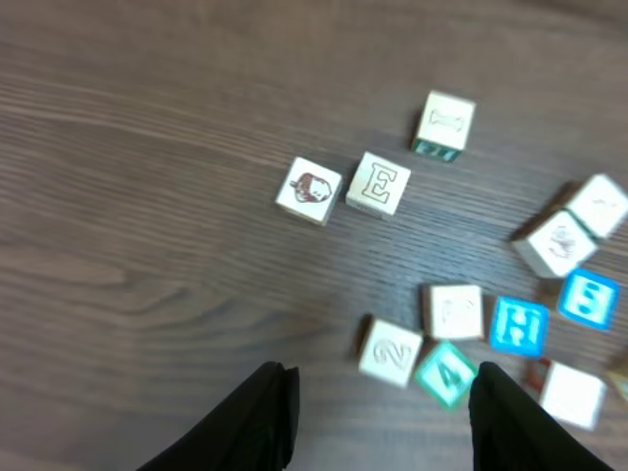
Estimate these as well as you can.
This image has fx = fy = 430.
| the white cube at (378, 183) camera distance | 0.25 meters. |
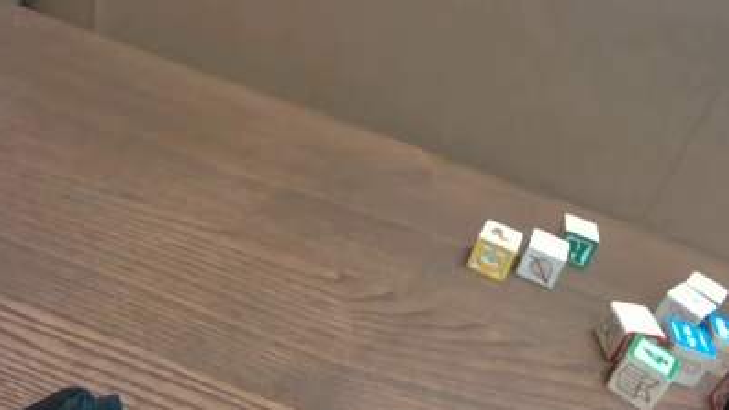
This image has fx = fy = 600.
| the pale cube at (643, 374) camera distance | 0.37 meters. |
